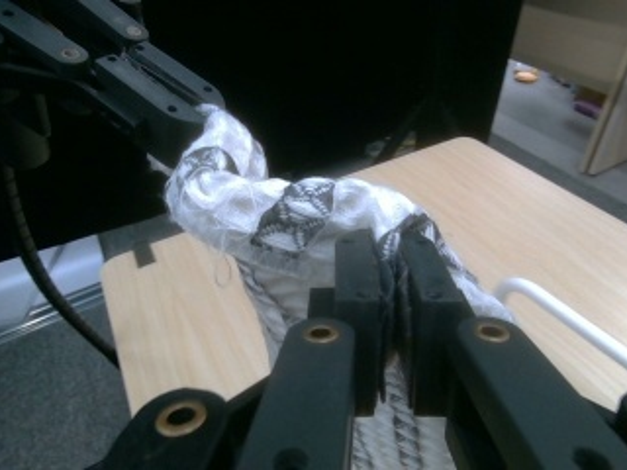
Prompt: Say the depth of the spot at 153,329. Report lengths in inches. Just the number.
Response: 17.4

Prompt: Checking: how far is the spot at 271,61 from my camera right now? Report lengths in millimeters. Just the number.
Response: 1127

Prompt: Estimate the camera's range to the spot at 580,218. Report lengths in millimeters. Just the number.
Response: 530

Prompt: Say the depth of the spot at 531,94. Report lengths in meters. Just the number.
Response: 2.200

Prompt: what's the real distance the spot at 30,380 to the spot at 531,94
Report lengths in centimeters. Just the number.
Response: 245.2

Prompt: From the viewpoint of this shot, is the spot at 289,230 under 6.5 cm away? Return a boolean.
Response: false

